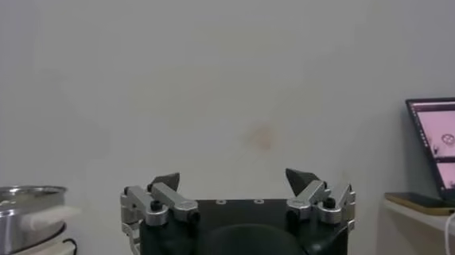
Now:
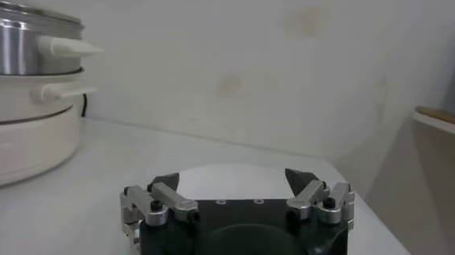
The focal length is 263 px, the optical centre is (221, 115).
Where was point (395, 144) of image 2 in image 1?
[381, 235]
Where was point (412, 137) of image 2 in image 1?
[394, 224]
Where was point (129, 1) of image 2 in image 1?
[112, 149]
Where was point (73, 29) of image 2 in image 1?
[57, 196]
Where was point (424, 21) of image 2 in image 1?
[359, 119]
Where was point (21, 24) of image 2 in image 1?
[10, 211]
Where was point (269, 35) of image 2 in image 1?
[233, 155]
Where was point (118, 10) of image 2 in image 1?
[104, 158]
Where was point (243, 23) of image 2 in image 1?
[209, 150]
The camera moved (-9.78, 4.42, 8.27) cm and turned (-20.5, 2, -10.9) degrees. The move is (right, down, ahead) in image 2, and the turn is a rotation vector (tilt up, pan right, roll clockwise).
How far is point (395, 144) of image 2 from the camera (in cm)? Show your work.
Match in image 1: (381, 235)
Lens distortion: small
Corrected for the turn = (381, 235) rotated by (20.5, -2, 10.9) degrees = (339, 156)
Parallax in x = 339 - 395 = -56 px
Pixels from centre = 339 - 221 = 118 px
Depth = (focal length * move right - pixels from centre * move ahead) / parallax = (263 * (-9.78) - 118 * 8.27) / (-56) = (-2572.14 - 975.86) / (-56) = -3548 / (-56) = 63.4 cm
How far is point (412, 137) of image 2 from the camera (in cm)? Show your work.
Match in image 1: (394, 224)
Lens distortion: small
Corrected for the turn = (394, 224) rotated by (20.5, -2, 10.9) degrees = (353, 149)
Parallax in x = 353 - 412 = -59 px
Pixels from centre = 353 - 221 = 132 px
Depth = (focal length * move right - pixels from centre * move ahead) / parallax = (263 * (-9.78) - 132 * 8.27) / (-59) = (-2572.14 - 1091.64) / (-59) = -3663.78 / (-59) = 62.1 cm
